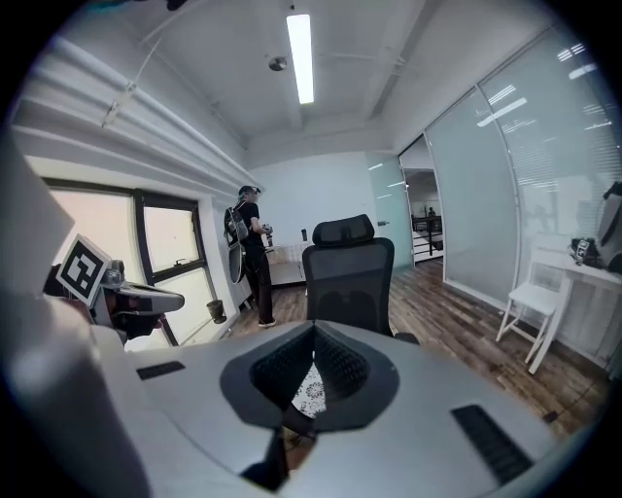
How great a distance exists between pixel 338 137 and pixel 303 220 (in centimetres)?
179.2

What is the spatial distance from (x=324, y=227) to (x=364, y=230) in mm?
244

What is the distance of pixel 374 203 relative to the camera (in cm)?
249.6

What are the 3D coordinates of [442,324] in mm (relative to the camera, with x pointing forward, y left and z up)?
(1047, -1243, -720)

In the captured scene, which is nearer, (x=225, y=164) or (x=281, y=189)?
(x=225, y=164)

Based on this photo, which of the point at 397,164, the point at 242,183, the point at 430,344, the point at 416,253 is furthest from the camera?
the point at 416,253

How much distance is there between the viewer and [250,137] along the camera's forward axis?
8.206ft

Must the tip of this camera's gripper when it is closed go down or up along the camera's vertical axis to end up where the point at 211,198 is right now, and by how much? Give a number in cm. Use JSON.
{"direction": "up", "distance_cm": 75.0}

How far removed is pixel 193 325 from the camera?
1.421 metres

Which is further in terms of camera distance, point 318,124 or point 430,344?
point 318,124

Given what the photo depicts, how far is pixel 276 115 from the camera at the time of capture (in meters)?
2.114

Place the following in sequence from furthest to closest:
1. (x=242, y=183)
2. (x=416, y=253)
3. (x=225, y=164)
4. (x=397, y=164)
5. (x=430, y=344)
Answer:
1. (x=416, y=253)
2. (x=397, y=164)
3. (x=242, y=183)
4. (x=225, y=164)
5. (x=430, y=344)

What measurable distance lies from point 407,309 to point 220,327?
226.9 centimetres

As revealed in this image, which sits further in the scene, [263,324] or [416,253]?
[416,253]

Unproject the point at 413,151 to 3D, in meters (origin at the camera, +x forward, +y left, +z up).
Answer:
(1.990, -1.753, 1.723)

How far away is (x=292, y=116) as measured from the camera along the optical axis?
6.892 ft

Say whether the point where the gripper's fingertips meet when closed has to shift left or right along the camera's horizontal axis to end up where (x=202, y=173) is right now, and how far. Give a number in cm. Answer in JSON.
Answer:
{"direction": "left", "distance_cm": 132.0}

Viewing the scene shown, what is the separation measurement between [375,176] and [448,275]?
2073 mm

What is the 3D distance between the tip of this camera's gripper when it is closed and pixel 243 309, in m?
2.484

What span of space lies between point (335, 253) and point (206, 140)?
152.9cm

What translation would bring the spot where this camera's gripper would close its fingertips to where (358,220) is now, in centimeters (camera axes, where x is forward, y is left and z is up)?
(68.3, -25.6, 21.6)

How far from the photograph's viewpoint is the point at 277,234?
2647 mm

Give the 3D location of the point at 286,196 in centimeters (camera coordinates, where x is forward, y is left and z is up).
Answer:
(257.4, 49.7, 96.4)

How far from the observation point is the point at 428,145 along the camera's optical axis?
1549 millimetres

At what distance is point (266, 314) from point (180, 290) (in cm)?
110.2

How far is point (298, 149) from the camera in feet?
8.171

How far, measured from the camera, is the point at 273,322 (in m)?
1.676
